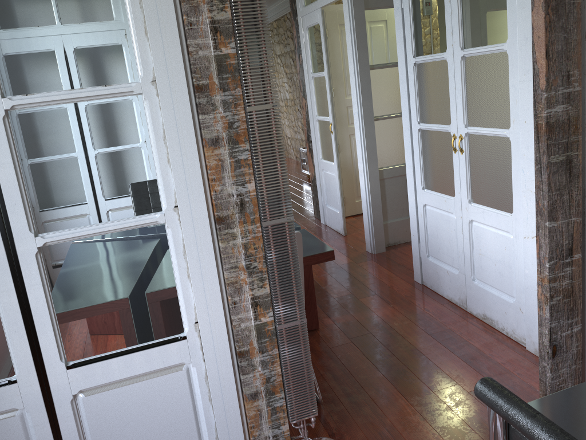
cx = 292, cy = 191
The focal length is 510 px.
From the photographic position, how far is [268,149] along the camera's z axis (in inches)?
67.9

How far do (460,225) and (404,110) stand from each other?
890 millimetres

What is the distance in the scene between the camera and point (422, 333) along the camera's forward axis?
3.04m

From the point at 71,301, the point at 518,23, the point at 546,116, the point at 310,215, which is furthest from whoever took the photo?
the point at 310,215

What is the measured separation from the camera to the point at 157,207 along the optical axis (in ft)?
5.60

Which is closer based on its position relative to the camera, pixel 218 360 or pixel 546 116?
pixel 218 360

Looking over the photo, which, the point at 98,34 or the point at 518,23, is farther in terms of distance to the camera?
the point at 518,23

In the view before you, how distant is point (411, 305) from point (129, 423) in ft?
6.98

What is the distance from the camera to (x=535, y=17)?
1.94 meters

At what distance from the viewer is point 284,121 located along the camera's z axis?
34.9ft

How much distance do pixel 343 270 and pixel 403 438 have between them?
6.68 feet

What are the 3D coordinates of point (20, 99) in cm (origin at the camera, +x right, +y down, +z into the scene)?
(-82, -28, 152)

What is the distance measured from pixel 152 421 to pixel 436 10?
8.58ft

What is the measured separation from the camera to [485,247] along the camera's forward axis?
9.69 ft

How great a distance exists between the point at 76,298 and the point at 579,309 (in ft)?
6.70

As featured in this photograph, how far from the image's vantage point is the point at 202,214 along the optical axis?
1.73 m

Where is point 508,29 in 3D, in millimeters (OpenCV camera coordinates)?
(1046, -786, 2461)

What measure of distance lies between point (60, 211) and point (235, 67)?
73cm

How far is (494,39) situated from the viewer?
8.48ft

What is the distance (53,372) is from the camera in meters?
1.67

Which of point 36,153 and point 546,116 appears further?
point 546,116

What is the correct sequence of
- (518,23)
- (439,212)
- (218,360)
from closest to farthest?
(218,360) → (518,23) → (439,212)

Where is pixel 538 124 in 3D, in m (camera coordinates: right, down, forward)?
(0.98, -0.27, 2.03)
